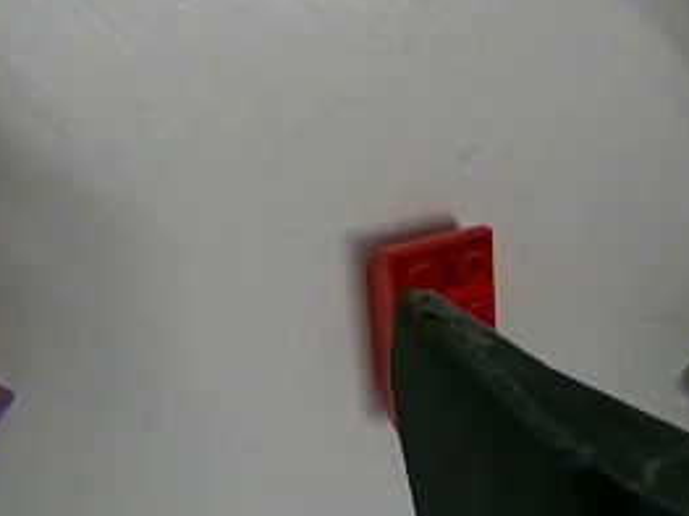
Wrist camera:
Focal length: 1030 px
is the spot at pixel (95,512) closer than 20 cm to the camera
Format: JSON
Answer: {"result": false}
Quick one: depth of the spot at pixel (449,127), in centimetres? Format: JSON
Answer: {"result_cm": 30.2}
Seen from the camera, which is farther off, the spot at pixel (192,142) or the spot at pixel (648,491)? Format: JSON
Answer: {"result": "spot at pixel (192,142)"}
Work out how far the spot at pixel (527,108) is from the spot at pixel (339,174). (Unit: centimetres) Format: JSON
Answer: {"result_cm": 5.9}
